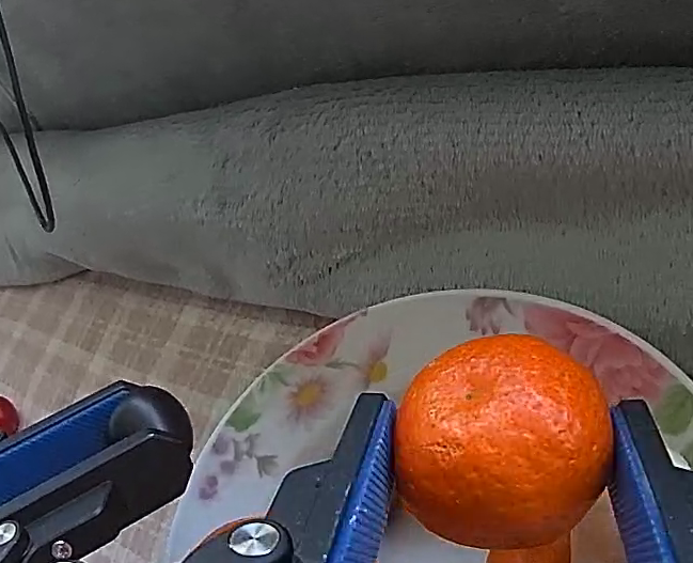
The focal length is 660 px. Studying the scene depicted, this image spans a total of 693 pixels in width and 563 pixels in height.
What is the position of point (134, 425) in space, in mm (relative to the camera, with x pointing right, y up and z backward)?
(-55, -36, -159)

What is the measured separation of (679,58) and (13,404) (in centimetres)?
37.2

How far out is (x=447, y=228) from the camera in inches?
8.08

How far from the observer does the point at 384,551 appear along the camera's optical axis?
0.647 ft

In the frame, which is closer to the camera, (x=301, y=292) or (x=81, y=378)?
(x=301, y=292)

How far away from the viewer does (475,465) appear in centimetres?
10.0

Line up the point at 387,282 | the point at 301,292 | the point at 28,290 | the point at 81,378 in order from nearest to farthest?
1. the point at 387,282
2. the point at 301,292
3. the point at 81,378
4. the point at 28,290

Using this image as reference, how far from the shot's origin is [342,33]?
20.1 centimetres

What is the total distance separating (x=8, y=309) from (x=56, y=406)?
11.8 cm

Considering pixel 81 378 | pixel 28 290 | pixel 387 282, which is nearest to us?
pixel 387 282

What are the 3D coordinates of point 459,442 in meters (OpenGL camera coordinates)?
(0.017, -0.026, -0.102)

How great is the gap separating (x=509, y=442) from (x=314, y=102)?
0.491 ft

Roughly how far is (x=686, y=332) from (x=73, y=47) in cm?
27.1

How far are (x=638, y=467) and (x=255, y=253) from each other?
17.8 cm

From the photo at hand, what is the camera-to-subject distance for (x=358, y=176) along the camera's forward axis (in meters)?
0.213

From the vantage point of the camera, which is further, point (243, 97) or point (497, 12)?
point (243, 97)

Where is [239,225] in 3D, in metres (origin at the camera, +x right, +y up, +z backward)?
(-0.040, 0.020, -0.241)

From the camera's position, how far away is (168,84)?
264 millimetres

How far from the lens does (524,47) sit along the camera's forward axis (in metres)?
0.174

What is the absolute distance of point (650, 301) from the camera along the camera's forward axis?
0.171 metres

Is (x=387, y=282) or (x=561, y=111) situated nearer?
(x=561, y=111)

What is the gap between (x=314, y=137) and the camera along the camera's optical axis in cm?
21.7

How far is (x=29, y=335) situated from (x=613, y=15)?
1.186 ft
